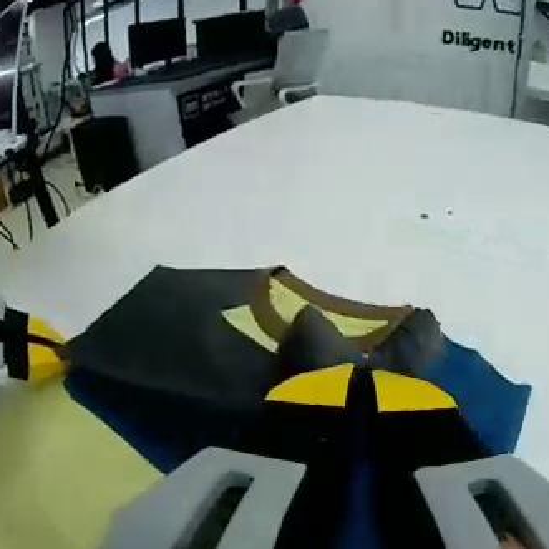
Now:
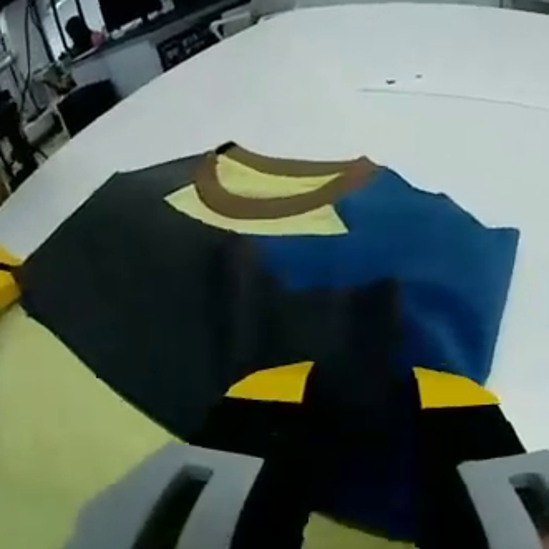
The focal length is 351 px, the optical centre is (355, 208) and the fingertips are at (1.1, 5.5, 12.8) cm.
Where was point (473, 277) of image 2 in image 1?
[492, 426]
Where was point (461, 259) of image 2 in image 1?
[485, 410]
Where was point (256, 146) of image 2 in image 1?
[304, 275]
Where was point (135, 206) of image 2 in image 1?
[186, 312]
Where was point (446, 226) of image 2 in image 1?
[476, 379]
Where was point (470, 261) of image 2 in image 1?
[491, 412]
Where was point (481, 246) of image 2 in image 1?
[501, 399]
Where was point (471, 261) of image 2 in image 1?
[492, 412]
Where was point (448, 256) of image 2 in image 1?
[477, 407]
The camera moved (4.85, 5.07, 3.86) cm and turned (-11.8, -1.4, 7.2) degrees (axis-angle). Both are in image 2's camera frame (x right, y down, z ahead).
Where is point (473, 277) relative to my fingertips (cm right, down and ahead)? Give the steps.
Match in image 1: (492, 426)
Lens distortion: too large to triangulate
Estimated depth ~ 15.3 cm
Right of the camera ~ 5.4 cm
Down from the camera ~ 3.2 cm
Offset = (right, down, depth) - fingertips = (5.4, 3.2, 15.3) - (1.1, 5.5, 12.8) = (4.3, -2.3, 2.5) cm
Between the fingers? no
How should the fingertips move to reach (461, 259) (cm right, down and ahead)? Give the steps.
Match in image 1: (485, 410)
Lens distortion: too large to triangulate
Estimated depth ~ 16.2 cm
Right of the camera ~ 5.1 cm
Down from the camera ~ 2.4 cm
Offset = (right, down, depth) - fingertips = (5.1, 2.4, 16.2) - (1.1, 5.5, 12.8) = (4.0, -3.1, 3.4) cm
Between the fingers? no
